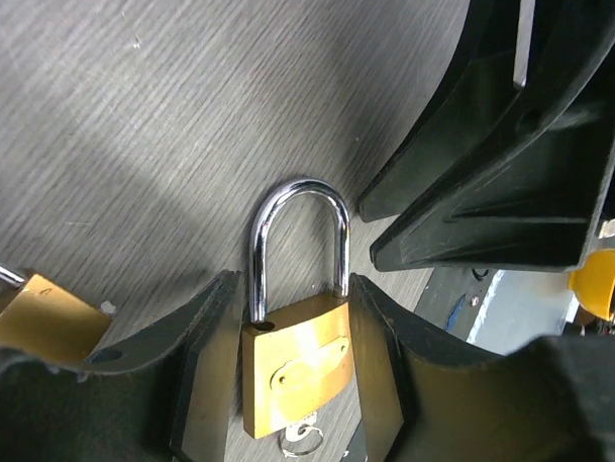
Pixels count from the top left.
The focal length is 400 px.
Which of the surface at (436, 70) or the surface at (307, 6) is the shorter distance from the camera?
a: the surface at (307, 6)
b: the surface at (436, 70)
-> a
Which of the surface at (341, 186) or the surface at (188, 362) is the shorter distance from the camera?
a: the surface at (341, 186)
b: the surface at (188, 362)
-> b
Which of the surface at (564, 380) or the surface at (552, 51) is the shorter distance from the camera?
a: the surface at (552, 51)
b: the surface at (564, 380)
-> b
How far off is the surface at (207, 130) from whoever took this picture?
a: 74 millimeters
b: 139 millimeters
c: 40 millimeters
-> b
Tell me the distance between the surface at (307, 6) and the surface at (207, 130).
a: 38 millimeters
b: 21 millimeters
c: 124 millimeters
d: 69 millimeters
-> d
